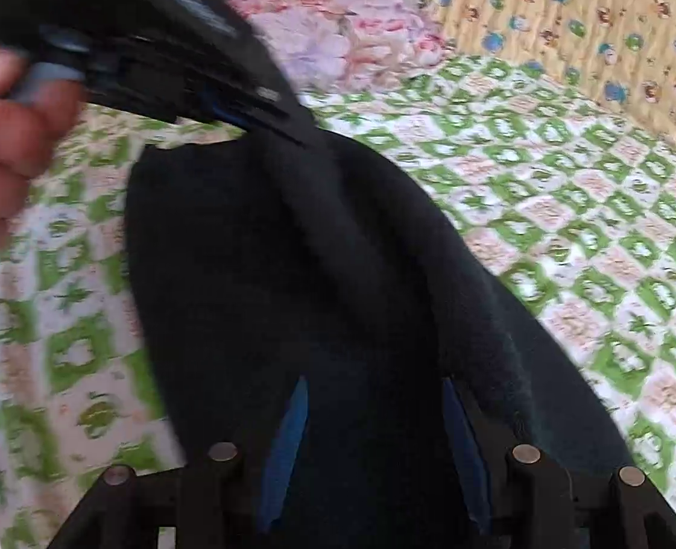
Q1. What depth does the camera see the surface at <520, 41> at?
A1. Approx. 42 cm.

Q2. What depth does the camera see the surface at <201, 267> at?
A2. Approx. 19 cm.

Q3. What depth does the camera see the surface at <302, 86> at?
A3. Approx. 42 cm.

